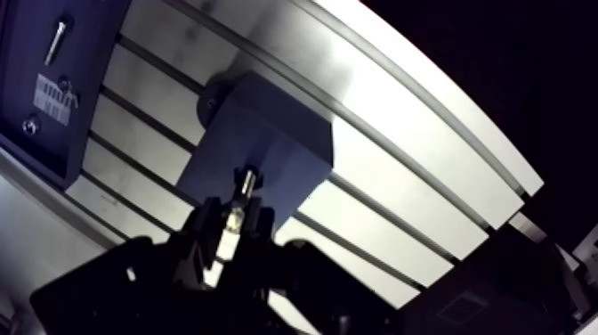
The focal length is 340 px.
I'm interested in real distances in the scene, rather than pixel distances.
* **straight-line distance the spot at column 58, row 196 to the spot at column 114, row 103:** 16.0 centimeters
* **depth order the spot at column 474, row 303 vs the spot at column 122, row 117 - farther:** the spot at column 474, row 303
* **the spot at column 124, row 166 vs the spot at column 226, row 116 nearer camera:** the spot at column 226, row 116
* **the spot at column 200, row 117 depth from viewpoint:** 25.4 centimeters
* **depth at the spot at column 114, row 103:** 26.5 centimeters
